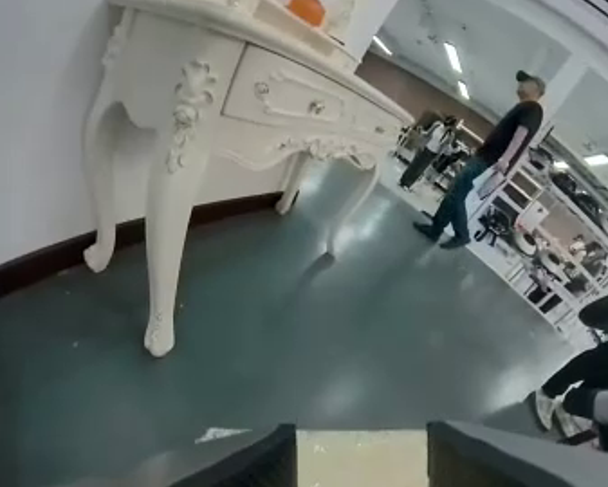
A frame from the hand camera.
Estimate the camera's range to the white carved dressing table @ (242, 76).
41.4 centimeters
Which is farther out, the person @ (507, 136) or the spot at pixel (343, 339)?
the person @ (507, 136)
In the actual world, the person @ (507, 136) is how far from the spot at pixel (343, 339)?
216.5 centimeters
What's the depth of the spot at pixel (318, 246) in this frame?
145.9 centimeters
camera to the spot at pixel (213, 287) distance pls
95.5 centimeters
